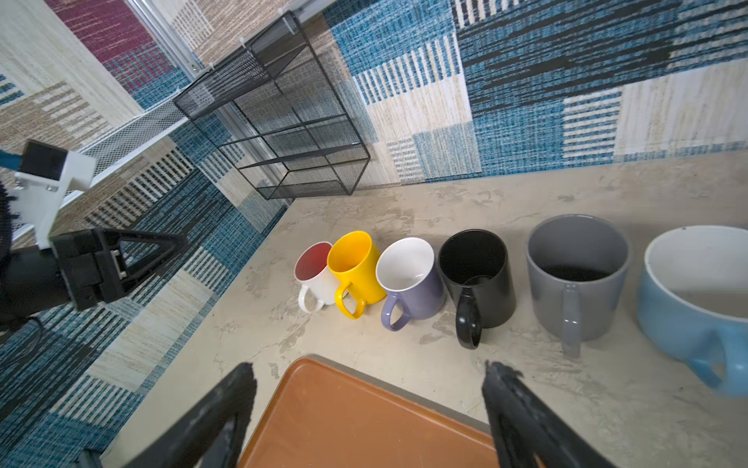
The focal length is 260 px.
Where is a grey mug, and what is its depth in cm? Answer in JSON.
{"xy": [577, 249], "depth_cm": 29.1}
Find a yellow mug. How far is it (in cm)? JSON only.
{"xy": [354, 252], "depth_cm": 46.0}
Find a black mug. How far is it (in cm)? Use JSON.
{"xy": [473, 257], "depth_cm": 36.9}
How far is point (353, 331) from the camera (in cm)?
44.0
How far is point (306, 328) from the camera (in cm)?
48.9
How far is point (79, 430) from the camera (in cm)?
53.9
